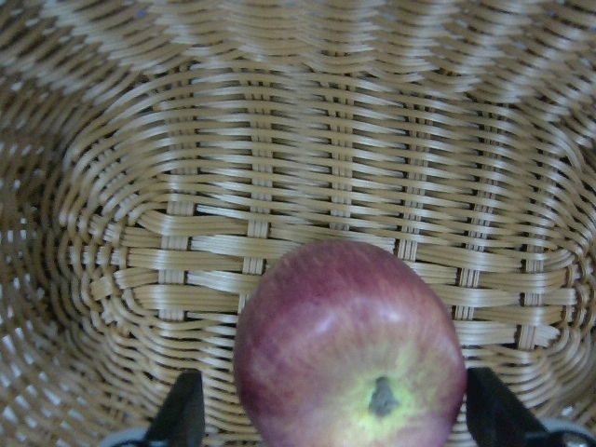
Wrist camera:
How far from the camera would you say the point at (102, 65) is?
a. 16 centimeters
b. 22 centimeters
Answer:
a.
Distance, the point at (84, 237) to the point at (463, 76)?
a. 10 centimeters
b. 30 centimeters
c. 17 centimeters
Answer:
c.
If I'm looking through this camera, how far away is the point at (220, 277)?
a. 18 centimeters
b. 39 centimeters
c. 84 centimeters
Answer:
a.
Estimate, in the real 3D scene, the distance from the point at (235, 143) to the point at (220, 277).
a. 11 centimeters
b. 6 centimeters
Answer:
b.
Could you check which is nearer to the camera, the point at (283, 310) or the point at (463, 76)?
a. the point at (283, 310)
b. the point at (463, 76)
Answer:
a.
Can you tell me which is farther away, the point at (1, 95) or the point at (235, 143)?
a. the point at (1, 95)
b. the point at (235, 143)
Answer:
b.
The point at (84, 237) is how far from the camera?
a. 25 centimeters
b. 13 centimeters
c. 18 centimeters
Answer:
c.
